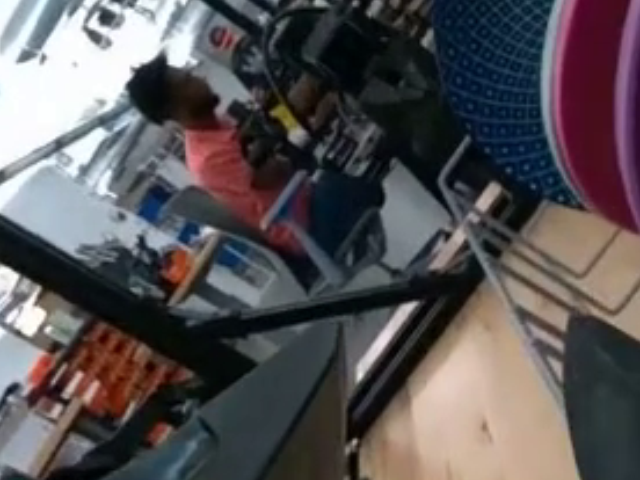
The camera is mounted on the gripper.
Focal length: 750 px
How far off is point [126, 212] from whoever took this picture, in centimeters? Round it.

Around 480 cm

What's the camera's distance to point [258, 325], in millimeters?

Around 920 mm

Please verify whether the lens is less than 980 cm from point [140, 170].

Yes

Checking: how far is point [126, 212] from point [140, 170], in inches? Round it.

Around 12 in

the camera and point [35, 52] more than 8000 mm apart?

No

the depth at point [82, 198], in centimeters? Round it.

Around 478 cm

